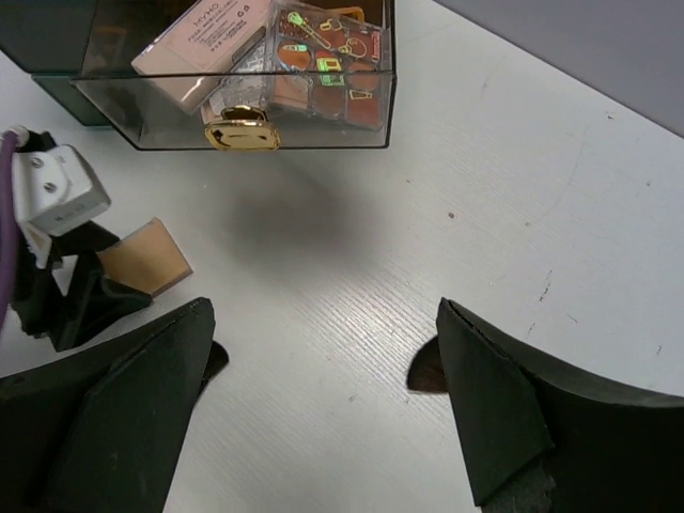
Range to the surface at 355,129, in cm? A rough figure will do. 24 centimeters
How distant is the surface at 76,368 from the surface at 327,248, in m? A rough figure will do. 0.33 meters
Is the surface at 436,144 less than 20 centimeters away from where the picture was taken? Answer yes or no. No
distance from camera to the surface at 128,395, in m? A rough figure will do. 0.09 meters
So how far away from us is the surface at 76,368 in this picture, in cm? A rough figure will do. 8 centimeters
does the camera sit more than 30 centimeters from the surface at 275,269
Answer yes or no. Yes
